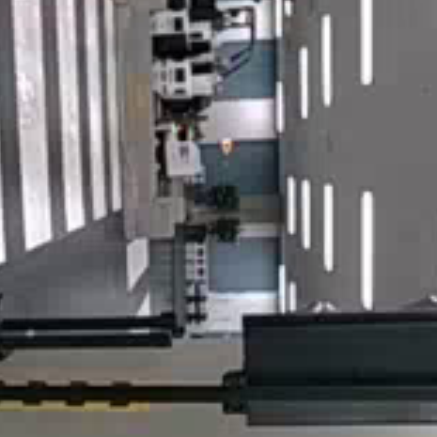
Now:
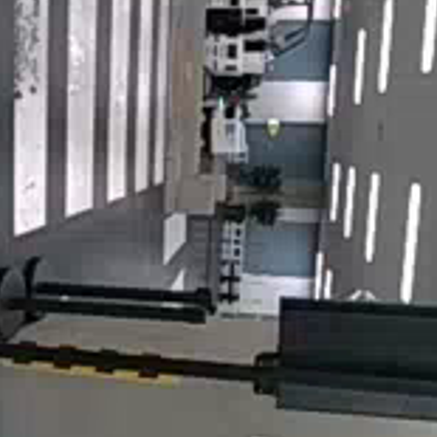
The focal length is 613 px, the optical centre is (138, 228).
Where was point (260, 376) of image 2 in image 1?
[228, 395]
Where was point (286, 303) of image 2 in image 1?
[247, 320]
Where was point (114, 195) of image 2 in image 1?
[73, 226]
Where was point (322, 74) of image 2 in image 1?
[270, 92]
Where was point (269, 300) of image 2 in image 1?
[235, 317]
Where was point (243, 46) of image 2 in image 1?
[191, 69]
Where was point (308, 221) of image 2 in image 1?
[268, 236]
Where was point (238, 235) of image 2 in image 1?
[200, 255]
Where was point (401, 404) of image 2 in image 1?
[368, 410]
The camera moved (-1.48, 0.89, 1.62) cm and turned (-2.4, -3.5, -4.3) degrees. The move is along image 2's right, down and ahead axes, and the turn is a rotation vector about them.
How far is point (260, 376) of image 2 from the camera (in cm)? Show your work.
Match in image 1: (228, 395)
Lens distortion: small
Without the rotation = (228, 395) rotated by (2.4, 3.5, 4.3) degrees = (254, 377)
Shift in x = 254 - 260 = -6 px, too small to triangulate
Depth by eye ≈ 169.8 cm
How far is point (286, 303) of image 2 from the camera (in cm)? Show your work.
Match in image 1: (247, 320)
Lens distortion: small
Without the rotation = (247, 320) rotated by (2.4, 3.5, 4.3) degrees = (279, 304)
Shift in x = 279 - 286 = -7 px, too small to triangulate
Depth by eye ≈ 178.8 cm
